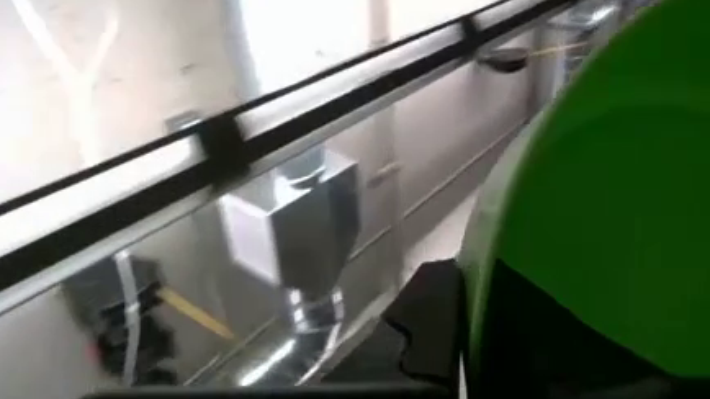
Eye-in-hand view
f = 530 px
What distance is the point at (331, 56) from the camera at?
It's about 220.1cm away.
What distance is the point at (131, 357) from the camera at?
It's about 205.2cm away.
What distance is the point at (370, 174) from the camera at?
It's about 263.7cm away.
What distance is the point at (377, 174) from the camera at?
It's about 266.7cm away.
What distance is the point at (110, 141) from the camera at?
It's about 173.4cm away.
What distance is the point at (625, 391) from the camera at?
It's about 4.0cm away.
